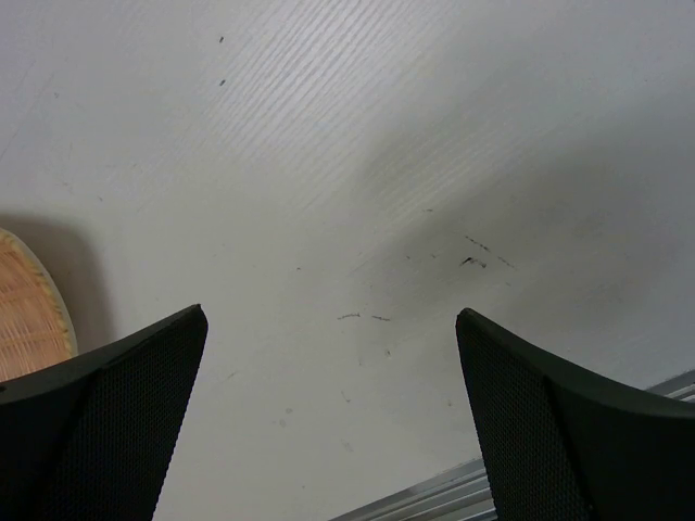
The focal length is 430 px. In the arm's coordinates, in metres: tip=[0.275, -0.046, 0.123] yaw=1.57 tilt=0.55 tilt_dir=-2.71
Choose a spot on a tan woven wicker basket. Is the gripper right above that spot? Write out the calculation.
Tan woven wicker basket: pixel (37, 335)
Spot straight below the gripper: (385, 225)
Offset right in the image ≈ -0.280 m
Offset up in the image ≈ -0.114 m
Image right, in the arm's axes = (cos(yaw), sin(yaw)) = (cos(1.57), sin(1.57)) = (0.001, 1.000)
Image up, in the arm's axes = (-sin(yaw), cos(yaw)) = (-1.000, 0.001)
Move = offset right * image right + offset up * image up = -0.280 * (0.001, 1.000) + (-0.114) * (-1.000, 0.001) = (0.114, -0.280) m
New position = tip + move = (0.275, -0.046) + (0.114, -0.280) = (0.389, -0.326) m
Distance to move = sqrt(0.114^2 + (-0.280)^2) = 0.302 m
Lined up (within 0.02 m)? 0.302 >= 0.02, so no
